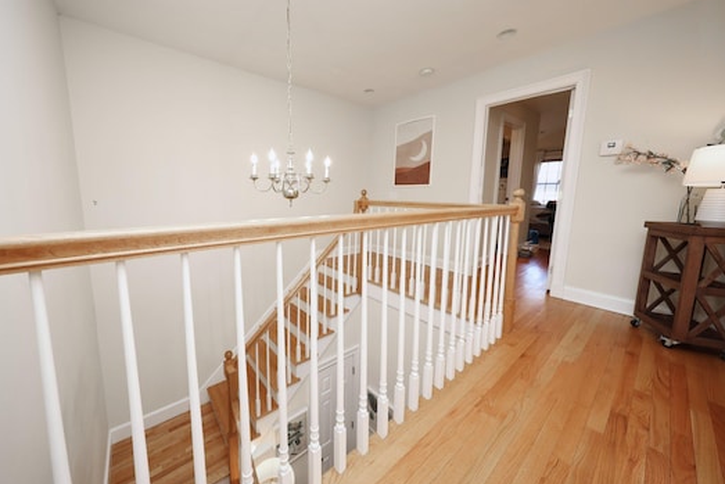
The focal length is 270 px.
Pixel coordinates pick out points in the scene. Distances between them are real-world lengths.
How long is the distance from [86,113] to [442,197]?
360 centimetres

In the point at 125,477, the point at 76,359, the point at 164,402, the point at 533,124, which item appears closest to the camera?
the point at 76,359

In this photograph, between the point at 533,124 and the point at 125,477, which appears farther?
the point at 533,124

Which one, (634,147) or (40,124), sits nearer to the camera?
(40,124)

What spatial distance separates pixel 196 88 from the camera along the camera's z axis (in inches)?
90.4

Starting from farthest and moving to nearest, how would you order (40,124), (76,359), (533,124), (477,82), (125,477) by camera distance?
(533,124)
(477,82)
(125,477)
(76,359)
(40,124)

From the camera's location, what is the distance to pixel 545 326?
7.60 feet

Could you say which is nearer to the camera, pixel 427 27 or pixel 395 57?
pixel 427 27

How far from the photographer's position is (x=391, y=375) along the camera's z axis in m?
2.77

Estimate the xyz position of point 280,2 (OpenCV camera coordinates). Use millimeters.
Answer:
(-594, -1683, 1737)

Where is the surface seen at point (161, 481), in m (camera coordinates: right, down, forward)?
(-1.61, 1.87, 2.02)

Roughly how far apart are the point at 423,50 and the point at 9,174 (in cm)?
293

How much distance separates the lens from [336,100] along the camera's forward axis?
11.6 ft

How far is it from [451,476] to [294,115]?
133 inches

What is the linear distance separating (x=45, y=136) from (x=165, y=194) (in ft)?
3.43

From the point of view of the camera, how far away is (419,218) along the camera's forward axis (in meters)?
1.15

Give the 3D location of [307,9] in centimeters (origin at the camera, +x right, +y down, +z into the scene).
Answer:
(-43, -169, 182)

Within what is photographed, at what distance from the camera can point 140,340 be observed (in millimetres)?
2243

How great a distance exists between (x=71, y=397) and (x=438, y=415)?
6.20 feet

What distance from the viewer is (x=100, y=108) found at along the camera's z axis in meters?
1.83

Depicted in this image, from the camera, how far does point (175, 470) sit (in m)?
2.11

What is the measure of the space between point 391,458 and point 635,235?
103 inches

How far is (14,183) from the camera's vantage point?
898mm
